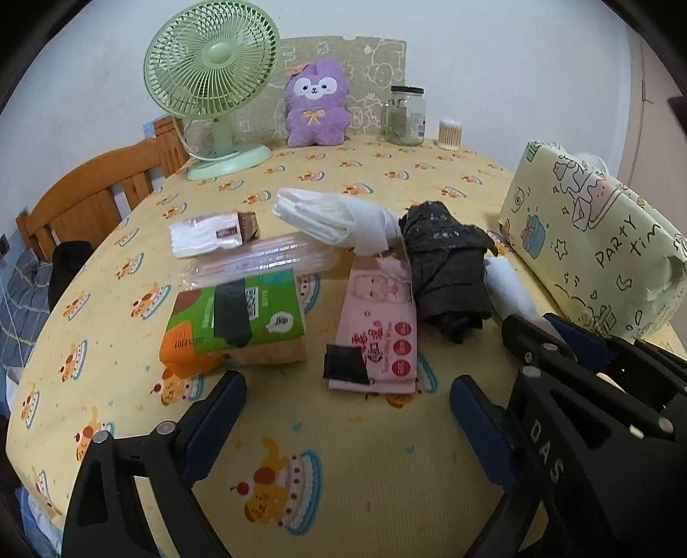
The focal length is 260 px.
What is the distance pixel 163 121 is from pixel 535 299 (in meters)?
0.770

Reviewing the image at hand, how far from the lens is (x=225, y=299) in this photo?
124mm

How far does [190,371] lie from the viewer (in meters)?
0.107

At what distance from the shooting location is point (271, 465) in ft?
0.297

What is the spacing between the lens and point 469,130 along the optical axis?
566 mm

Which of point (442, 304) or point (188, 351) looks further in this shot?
point (442, 304)

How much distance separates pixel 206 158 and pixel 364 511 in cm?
53.6

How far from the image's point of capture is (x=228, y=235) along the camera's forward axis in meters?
0.147

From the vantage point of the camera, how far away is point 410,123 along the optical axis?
45.8 cm

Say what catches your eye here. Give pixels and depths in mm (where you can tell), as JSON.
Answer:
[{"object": "white packet", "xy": [211, 236], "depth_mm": 145}, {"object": "wooden chair", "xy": [86, 202]}, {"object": "green fan", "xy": [211, 86]}, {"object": "black bag roll", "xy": [451, 266], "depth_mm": 134}, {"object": "green tissue pack", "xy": [234, 320], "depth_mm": 113}, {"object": "glass jar", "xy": [406, 116]}]

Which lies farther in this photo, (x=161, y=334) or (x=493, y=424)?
(x=161, y=334)

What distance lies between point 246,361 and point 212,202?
0.261 metres

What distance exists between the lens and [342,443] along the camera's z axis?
0.099 metres

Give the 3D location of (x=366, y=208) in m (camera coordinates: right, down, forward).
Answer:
(0.011, -0.051, 0.140)

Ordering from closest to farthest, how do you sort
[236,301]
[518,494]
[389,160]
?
[518,494]
[236,301]
[389,160]

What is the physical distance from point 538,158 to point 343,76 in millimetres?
499

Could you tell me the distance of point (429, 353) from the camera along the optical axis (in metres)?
0.131

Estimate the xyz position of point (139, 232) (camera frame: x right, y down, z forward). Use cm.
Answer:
(-25.6, -8.4, 24.6)
